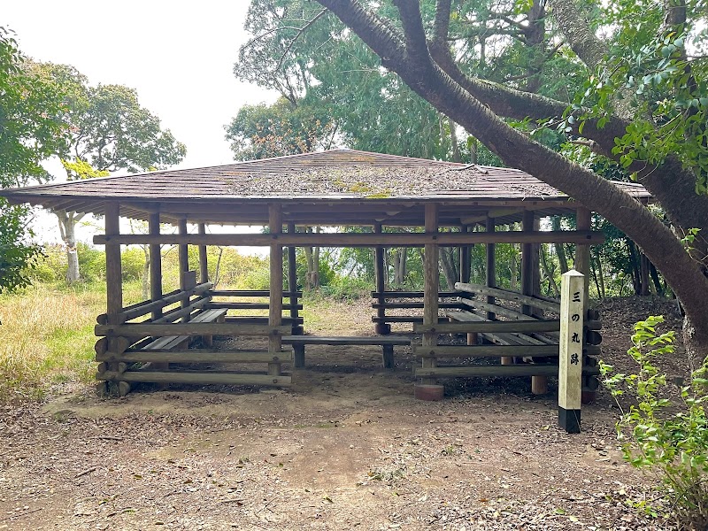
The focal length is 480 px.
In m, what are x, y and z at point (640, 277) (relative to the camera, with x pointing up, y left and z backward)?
(-0.31, -7.42, -12.53)

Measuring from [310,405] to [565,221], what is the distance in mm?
11193

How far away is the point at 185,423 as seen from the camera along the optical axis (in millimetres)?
5578

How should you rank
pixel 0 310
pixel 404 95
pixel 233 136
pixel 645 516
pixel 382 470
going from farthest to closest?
pixel 233 136 > pixel 404 95 > pixel 0 310 > pixel 382 470 > pixel 645 516

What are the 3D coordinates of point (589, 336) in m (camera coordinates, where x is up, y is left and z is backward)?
(-0.93, -3.06, -6.29)

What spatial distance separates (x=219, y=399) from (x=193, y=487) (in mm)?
2326

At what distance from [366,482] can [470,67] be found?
10.8 meters

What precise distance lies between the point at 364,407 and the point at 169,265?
20.6m

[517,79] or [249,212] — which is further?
[517,79]

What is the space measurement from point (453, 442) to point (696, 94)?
3.64 meters

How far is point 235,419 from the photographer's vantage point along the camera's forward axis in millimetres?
5664

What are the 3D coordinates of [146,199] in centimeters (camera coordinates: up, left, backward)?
(82, 257, -599)

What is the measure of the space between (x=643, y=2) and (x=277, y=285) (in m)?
5.06

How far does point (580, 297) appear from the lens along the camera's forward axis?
4836 mm

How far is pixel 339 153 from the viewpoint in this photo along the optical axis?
931 centimetres

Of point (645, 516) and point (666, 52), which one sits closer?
point (666, 52)

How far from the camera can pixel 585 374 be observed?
6234 millimetres

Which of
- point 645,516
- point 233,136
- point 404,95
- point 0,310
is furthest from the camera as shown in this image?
point 233,136

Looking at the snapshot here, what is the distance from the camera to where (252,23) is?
1673 centimetres

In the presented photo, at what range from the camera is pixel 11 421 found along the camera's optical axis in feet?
18.4

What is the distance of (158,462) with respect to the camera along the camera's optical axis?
15.0 ft

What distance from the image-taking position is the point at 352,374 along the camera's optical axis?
305 inches

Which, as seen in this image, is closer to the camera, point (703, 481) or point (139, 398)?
point (703, 481)
